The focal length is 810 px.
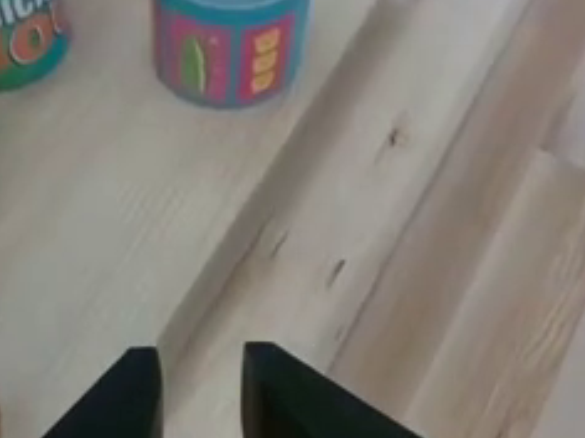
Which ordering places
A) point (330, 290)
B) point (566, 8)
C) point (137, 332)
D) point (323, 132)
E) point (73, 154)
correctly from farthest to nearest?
1. point (566, 8)
2. point (323, 132)
3. point (330, 290)
4. point (73, 154)
5. point (137, 332)

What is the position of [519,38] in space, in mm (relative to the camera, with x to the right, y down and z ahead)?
(109, -90, 434)

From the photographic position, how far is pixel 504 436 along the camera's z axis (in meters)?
0.326

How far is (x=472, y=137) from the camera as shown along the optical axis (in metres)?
0.399

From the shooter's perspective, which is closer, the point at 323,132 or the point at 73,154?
the point at 73,154

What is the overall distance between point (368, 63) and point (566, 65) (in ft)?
0.316

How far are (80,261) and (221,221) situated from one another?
0.055m

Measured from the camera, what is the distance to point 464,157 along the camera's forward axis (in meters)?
0.392

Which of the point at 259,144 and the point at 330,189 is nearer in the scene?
the point at 259,144

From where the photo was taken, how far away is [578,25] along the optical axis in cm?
44.4

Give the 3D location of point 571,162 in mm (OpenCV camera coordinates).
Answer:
(123, -25, 398)

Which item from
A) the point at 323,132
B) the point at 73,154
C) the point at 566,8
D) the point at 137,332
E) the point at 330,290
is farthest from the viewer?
the point at 566,8

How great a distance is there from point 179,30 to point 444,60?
0.545 ft

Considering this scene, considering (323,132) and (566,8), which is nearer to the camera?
(323,132)

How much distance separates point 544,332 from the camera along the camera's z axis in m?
0.351

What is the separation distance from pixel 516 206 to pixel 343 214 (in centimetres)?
7.7

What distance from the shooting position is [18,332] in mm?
270

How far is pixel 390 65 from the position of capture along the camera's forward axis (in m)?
0.415

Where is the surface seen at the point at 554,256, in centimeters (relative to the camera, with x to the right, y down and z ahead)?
(10.8, 1.6, 37.1)

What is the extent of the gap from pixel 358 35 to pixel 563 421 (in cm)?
17.8

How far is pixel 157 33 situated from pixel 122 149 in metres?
0.048

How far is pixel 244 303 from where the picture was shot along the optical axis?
13.30 inches

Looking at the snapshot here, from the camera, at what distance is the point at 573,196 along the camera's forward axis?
0.388m
